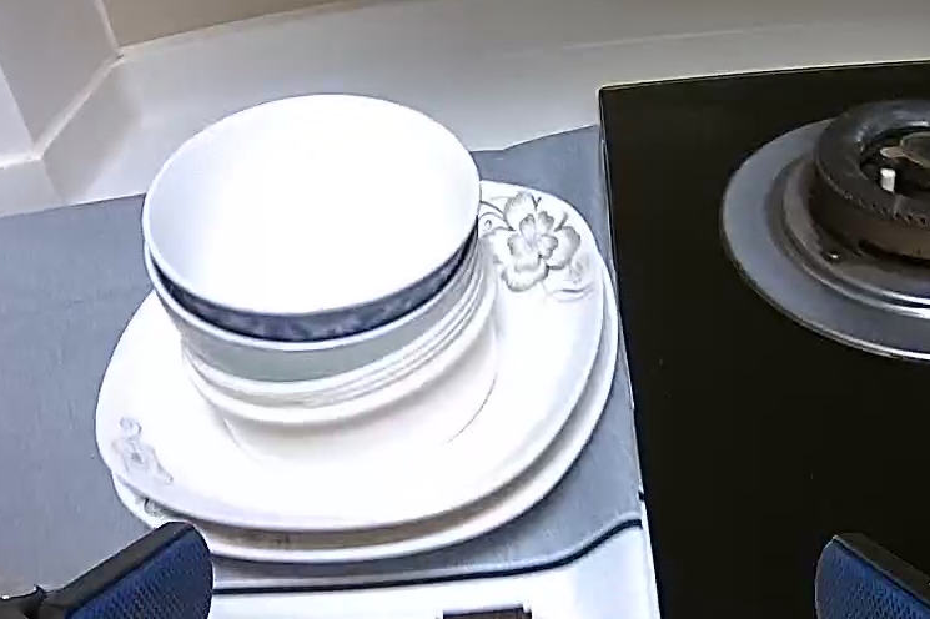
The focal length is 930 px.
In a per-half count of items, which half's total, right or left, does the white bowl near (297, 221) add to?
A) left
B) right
A)
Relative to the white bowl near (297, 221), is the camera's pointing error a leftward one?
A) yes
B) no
B)
